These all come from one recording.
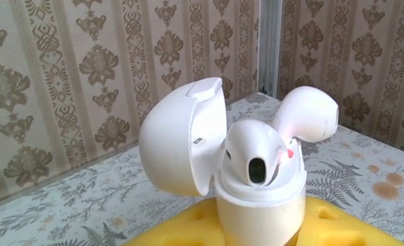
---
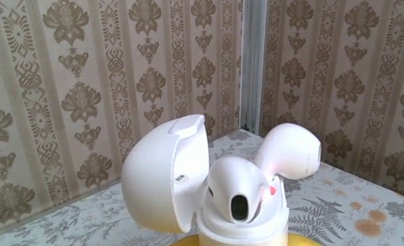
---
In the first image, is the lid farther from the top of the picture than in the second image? No.
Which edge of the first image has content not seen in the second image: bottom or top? Bottom.
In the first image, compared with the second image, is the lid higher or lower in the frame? Higher.
